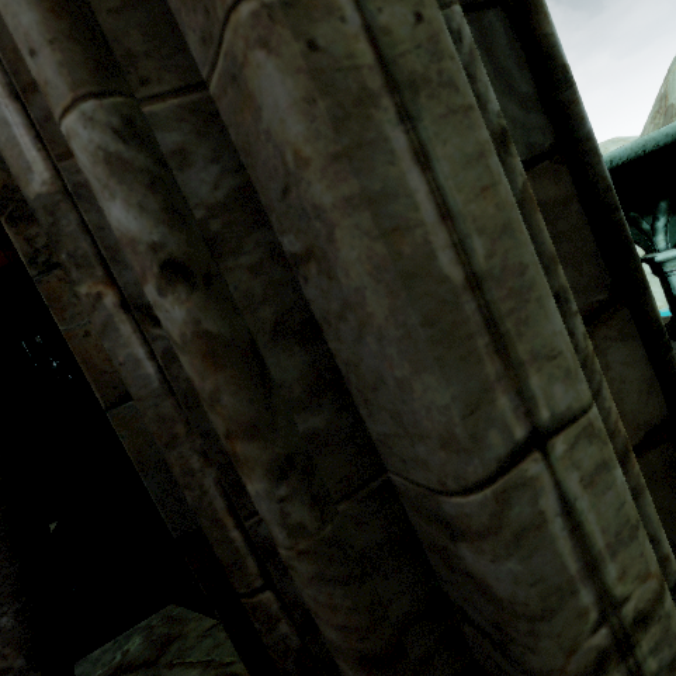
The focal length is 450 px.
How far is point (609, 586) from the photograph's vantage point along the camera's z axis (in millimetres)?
549

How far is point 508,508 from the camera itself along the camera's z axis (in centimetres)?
50

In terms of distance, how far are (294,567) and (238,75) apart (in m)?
0.56

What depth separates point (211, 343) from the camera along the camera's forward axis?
500 millimetres

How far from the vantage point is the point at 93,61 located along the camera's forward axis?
1.54ft

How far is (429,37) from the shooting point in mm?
493

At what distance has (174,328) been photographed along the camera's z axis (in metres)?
0.50

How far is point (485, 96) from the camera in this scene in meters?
0.68

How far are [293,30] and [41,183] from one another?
436mm

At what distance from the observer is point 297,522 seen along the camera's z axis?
0.53 m

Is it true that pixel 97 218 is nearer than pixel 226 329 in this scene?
No

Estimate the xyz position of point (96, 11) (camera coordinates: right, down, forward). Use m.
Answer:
(-0.27, -0.37, 0.50)

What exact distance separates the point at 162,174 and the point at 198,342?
190mm

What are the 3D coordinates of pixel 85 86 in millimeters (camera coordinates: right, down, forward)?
(-266, -263, 464)

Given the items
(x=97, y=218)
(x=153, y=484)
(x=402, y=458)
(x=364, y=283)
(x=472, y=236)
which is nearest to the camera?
(x=364, y=283)

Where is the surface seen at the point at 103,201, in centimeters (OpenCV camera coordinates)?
(-26, -15, 49)

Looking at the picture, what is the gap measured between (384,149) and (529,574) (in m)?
0.48

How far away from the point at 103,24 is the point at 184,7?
10cm

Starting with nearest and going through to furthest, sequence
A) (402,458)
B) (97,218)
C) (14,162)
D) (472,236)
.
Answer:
(472,236), (402,458), (97,218), (14,162)

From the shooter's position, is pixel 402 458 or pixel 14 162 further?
pixel 14 162

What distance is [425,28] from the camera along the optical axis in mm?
491

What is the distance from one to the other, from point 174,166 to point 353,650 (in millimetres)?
626
